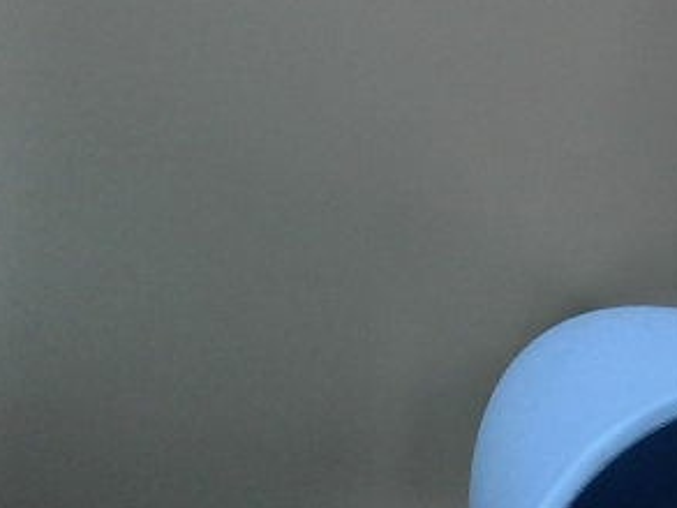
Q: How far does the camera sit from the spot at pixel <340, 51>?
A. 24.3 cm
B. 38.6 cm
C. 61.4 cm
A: A.
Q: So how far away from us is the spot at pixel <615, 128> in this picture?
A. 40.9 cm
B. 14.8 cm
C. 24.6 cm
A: C.
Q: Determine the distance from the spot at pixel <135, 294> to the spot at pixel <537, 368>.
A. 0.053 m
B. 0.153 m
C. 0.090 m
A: C.
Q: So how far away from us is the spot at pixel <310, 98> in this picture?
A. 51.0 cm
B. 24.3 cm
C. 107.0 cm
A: B.
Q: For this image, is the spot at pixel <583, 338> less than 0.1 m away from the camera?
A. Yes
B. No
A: B.
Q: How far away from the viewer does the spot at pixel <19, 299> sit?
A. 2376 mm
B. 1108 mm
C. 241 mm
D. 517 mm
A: C.
